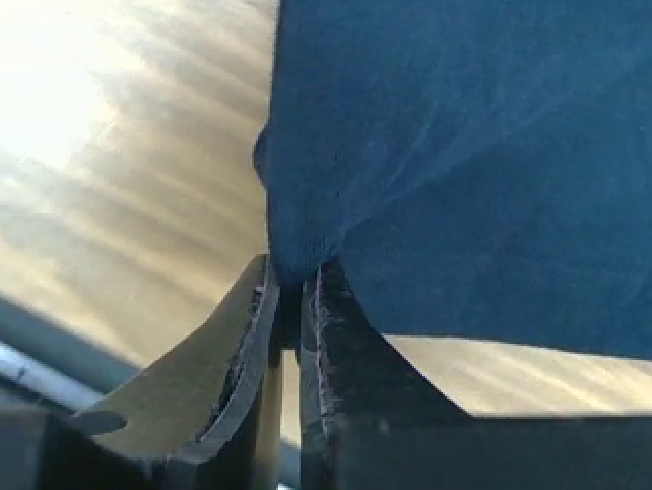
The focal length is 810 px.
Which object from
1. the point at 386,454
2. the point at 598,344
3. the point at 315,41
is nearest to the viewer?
the point at 386,454

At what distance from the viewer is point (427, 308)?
0.20 meters

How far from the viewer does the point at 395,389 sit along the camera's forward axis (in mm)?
86

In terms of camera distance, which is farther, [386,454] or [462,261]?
[462,261]

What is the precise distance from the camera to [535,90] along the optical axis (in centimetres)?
18.2

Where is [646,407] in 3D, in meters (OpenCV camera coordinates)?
(0.088, 0.044, 0.223)

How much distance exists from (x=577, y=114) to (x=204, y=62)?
89 millimetres

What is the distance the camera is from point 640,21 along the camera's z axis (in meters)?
0.18

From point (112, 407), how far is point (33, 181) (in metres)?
0.12

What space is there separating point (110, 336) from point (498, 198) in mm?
102

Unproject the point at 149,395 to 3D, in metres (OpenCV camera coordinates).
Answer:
(-0.018, 0.015, 0.085)

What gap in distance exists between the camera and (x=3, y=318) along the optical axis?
200 millimetres

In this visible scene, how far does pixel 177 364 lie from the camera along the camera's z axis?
9.4cm

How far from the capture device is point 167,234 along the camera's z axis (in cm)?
19.8

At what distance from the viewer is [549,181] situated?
190 mm

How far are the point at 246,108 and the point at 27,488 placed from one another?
0.16m

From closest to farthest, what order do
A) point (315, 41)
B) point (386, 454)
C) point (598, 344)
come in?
1. point (386, 454)
2. point (315, 41)
3. point (598, 344)

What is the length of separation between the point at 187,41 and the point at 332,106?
0.122 ft

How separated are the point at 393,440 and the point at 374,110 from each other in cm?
15.5

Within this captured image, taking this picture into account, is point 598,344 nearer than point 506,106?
No

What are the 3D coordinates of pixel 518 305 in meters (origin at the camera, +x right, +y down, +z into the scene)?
(0.048, 0.015, 0.203)

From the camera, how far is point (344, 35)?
0.590 ft

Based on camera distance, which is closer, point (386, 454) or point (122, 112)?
point (386, 454)
